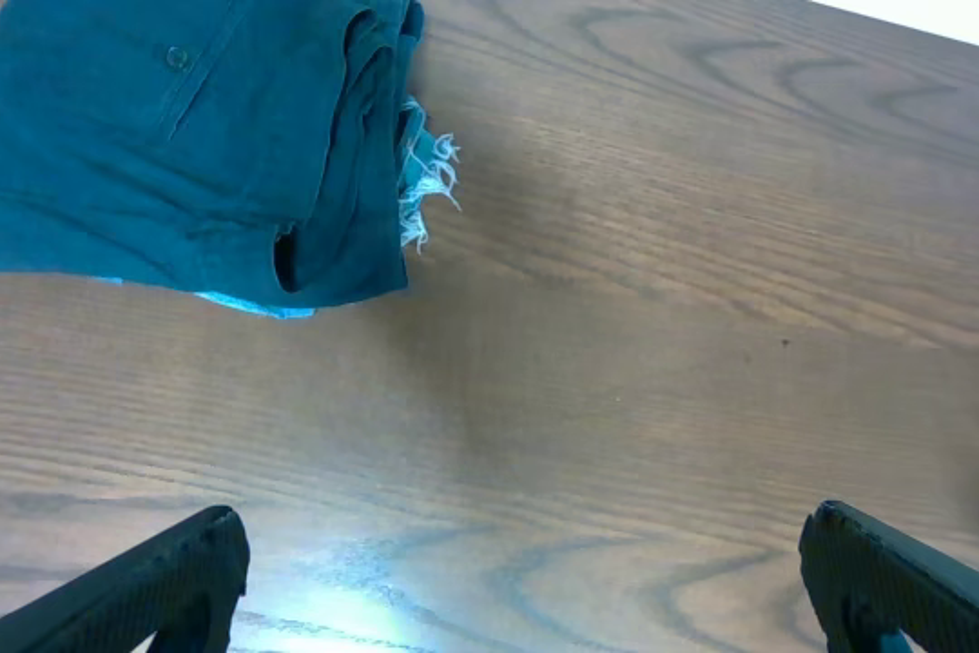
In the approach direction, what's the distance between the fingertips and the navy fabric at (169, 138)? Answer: 301 millimetres
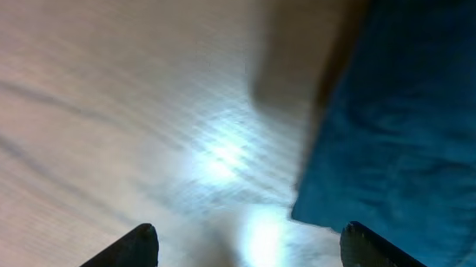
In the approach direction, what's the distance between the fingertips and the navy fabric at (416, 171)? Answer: 71 millimetres
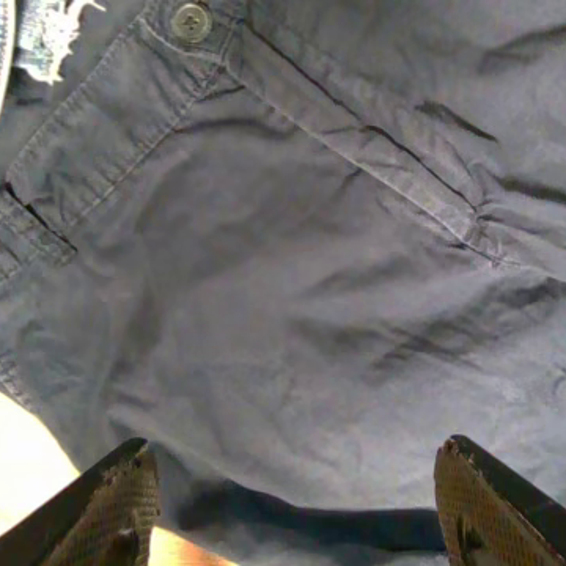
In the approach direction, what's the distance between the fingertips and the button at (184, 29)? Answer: 180 millimetres
